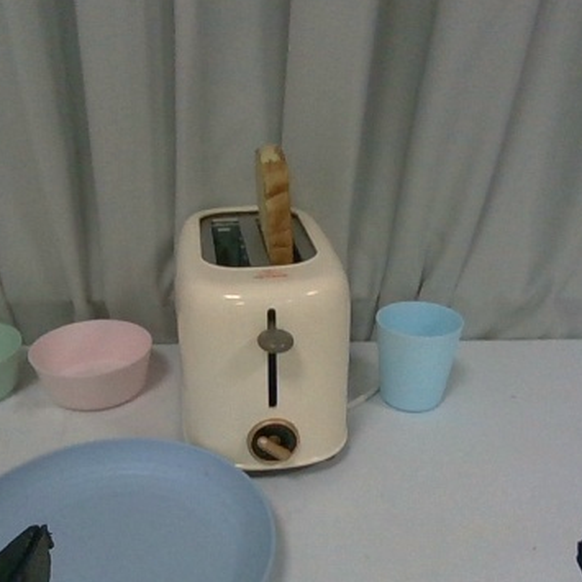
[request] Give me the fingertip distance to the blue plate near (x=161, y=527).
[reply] approx. 38.9 cm
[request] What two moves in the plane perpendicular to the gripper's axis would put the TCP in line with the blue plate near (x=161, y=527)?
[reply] 6.4 cm to the left, 25.9 cm down
